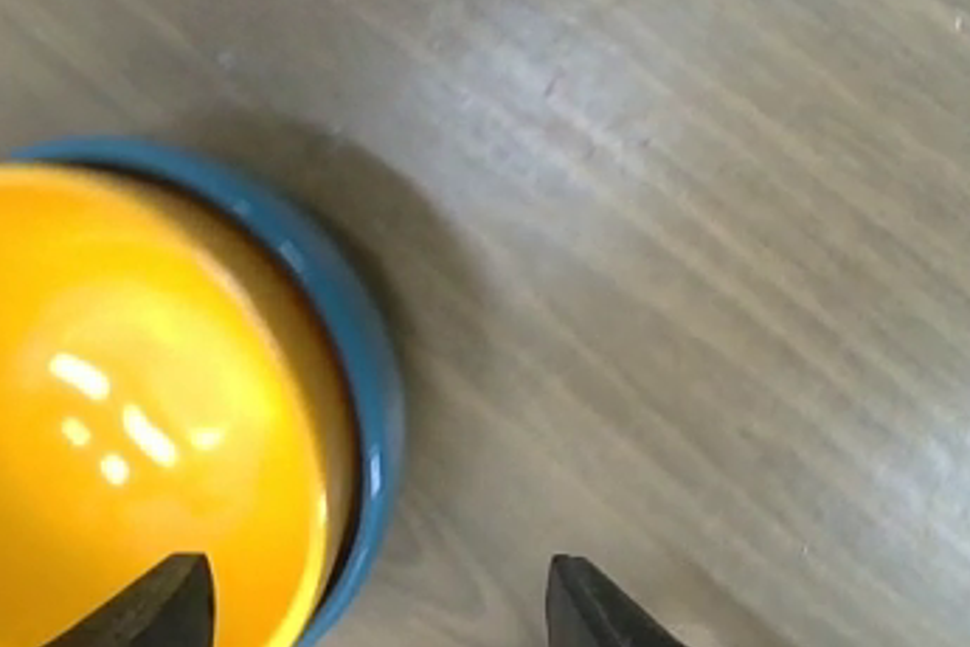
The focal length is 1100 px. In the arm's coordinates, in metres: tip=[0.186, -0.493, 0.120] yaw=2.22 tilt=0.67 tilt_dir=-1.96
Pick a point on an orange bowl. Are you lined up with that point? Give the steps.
Orange bowl: at (88, 386)
Where the gripper would land if lowered straight down: (566, 394)
Error right in the image: about -0.104 m
Error up in the image: about 0.000 m
Image right, in the arm's axes = (cos(yaw), sin(yaw)) = (cos(2.22), sin(2.22)) = (-0.605, 0.797)
Image up, in the arm's axes = (-sin(yaw), cos(yaw)) = (-0.797, -0.605)
Move = error right * image right + error up * image up = -0.104 * (-0.605, 0.797) + 0.000 * (-0.797, -0.605) = (0.063, -0.083) m
Target = tip + move = (0.186, -0.493) + (0.063, -0.083) = (0.249, -0.576) m
Distance to move = sqrt(0.063^2 + (-0.083)^2) = 0.104 m
Lined up (within 0.02 m)? 0.104 >= 0.02, so no
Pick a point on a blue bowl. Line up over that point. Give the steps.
Blue bowl: at (251, 203)
Where the gripper would land if lowered straight down: (566, 394)
Error right in the image: about -0.050 m
Error up in the image: about 0.043 m
Image right, in the arm's axes = (cos(yaw), sin(yaw)) = (cos(2.22), sin(2.22)) = (-0.605, 0.797)
Image up, in the arm's axes = (-sin(yaw), cos(yaw)) = (-0.797, -0.605)
Move = error right * image right + error up * image up = -0.050 * (-0.605, 0.797) + 0.043 * (-0.797, -0.605) = (-0.004, -0.066) m
Target = tip + move = (0.186, -0.493) + (-0.004, -0.066) = (0.182, -0.559) m
Distance to move = sqrt((-0.004)^2 + (-0.066)^2) = 0.066 m
Lined up to begin with (within 0.02 m)? 0.066 >= 0.02, so no
